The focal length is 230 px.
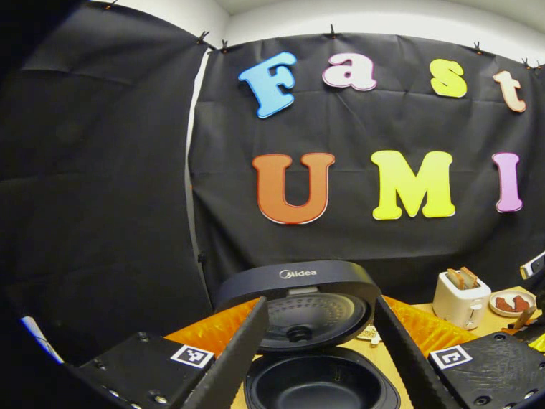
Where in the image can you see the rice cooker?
(320, 389)

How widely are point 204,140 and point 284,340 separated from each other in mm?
907

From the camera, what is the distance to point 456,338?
0.061 meters

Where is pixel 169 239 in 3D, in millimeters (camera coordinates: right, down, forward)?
(-417, 152, 836)

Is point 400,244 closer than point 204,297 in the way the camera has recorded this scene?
Yes

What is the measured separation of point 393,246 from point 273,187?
51.7cm

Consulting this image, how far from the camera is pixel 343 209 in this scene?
797mm

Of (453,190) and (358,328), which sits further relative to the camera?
(453,190)

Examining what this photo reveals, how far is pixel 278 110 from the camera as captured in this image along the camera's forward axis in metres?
0.869

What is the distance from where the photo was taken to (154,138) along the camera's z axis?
778 mm

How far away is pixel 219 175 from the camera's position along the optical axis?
932 millimetres

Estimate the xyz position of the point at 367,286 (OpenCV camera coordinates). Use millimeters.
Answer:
(100, 105, 221)

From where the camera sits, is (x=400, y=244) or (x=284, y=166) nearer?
(x=400, y=244)

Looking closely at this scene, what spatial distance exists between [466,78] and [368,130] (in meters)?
0.573

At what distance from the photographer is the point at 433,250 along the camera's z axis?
0.684 meters

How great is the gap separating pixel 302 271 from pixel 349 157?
0.678 metres

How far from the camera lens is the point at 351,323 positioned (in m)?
0.282

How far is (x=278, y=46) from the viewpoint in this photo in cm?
85.2
